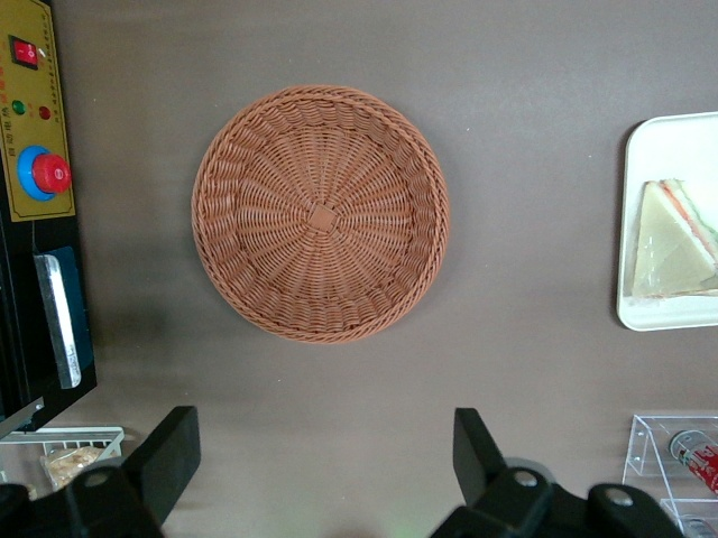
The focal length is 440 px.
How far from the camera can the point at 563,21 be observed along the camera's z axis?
48.8 cm

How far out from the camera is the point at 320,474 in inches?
25.38

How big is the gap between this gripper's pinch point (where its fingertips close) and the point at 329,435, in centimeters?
49.9

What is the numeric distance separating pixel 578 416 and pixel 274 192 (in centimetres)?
51.6

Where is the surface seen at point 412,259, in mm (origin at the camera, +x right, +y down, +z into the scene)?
(61, -19, 530)

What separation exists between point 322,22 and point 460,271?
33.9 cm

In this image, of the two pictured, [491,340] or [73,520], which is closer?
[73,520]

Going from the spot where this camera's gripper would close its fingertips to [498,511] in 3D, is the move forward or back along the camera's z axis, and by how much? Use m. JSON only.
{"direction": "back", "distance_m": 0.072}

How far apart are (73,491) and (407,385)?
530mm

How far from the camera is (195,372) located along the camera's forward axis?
23.93 inches

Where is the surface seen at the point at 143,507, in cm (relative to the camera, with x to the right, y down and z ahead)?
(-4.6, 4.9, 9.1)

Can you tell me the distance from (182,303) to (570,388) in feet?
1.781

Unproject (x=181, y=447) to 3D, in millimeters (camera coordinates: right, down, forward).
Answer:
(-56, 54, 134)

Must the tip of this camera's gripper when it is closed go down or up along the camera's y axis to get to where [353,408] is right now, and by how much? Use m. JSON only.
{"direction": "down", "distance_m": 0.137}

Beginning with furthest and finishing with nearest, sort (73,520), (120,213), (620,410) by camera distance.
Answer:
(620,410), (120,213), (73,520)

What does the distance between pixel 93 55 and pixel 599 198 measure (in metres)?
0.631

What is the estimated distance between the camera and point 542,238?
549 millimetres

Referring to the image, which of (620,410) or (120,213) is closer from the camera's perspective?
(120,213)

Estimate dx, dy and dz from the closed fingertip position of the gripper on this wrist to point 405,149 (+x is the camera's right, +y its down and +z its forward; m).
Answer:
(0.061, -0.192, 0.321)

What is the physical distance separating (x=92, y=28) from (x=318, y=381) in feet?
1.680

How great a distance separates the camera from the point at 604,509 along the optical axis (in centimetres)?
9.2

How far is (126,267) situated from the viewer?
57.2 centimetres

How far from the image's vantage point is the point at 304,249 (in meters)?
0.545

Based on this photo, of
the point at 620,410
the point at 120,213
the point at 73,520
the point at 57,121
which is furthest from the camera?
the point at 620,410

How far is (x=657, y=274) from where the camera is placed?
1.701 ft

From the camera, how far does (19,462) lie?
2.112 feet

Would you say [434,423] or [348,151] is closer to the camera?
[348,151]
